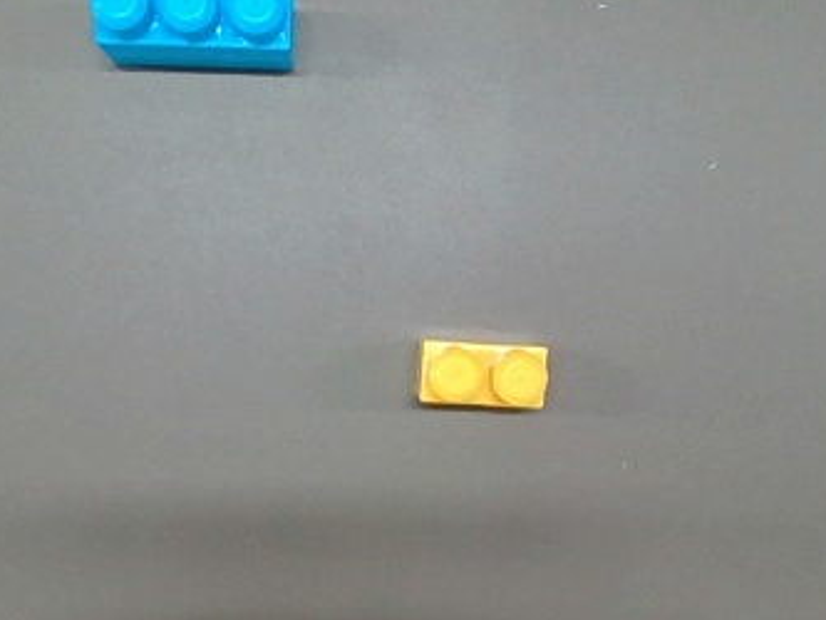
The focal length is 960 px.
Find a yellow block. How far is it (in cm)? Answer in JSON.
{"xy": [460, 373], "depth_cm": 47.1}
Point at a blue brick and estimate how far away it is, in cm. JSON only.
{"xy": [189, 23], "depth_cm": 45.0}
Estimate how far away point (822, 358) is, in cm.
51.9
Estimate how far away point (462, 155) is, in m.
0.50
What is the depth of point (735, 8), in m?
0.50
